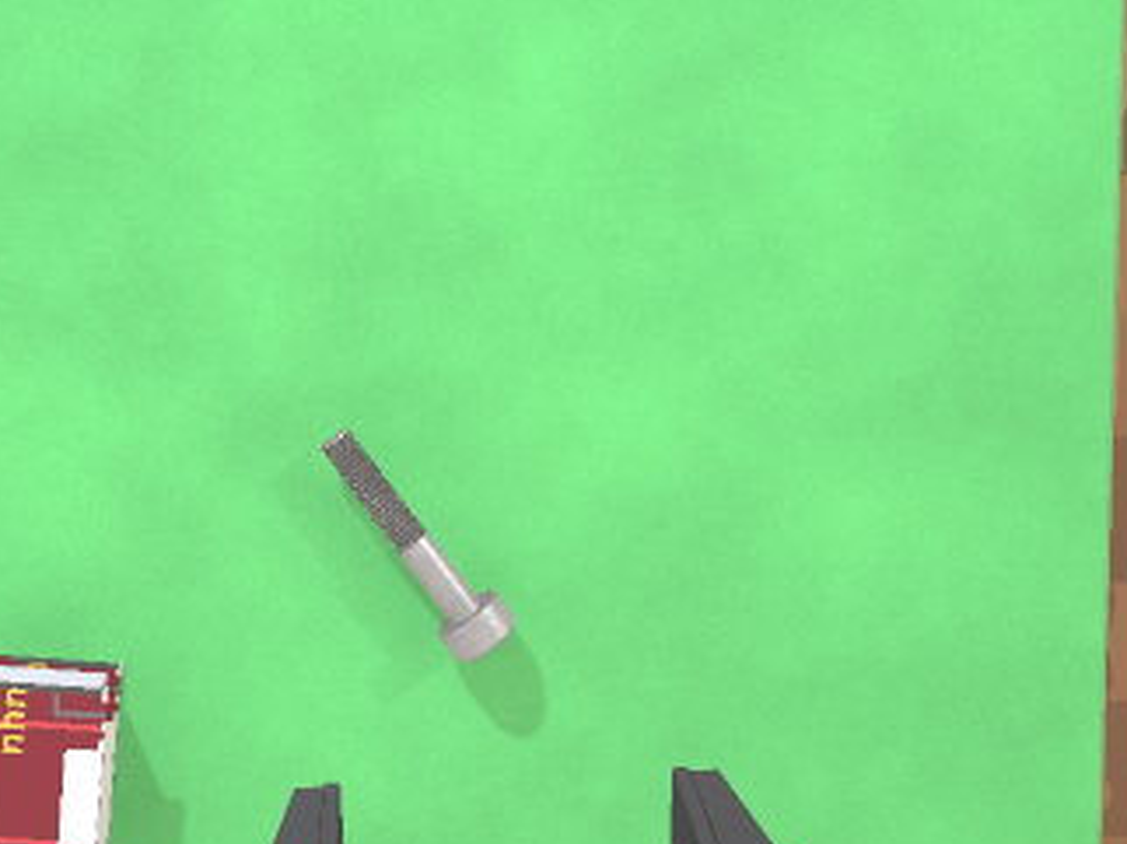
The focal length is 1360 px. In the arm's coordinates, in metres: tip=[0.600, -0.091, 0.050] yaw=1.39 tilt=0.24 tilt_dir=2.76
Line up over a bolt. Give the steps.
Bolt: pixel (425, 555)
Where the gripper would land: (445, 641)
Gap right in the picture ≈ -0.004 m
Gap up in the picture ≈ 0.016 m
Picture right, in the arm's axes = (cos(yaw), sin(yaw)) = (cos(1.39), sin(1.39)) = (0.180, 0.984)
Picture up, in the arm's axes = (-sin(yaw), cos(yaw)) = (-0.984, 0.180)
Move = gap right × picture right + gap up × picture up = -0.004 × (0.180, 0.984) + 0.016 × (-0.984, 0.180) = (-0.016, -0.001) m
Target = tip + move = (0.600, -0.091) + (-0.016, -0.001) = (0.584, -0.092) m
Length of the move = √((-0.016)² + (-0.001)²) = 0.016 m
Lined up already (within 0.02 m)? 0.016 < 0.02, so yes
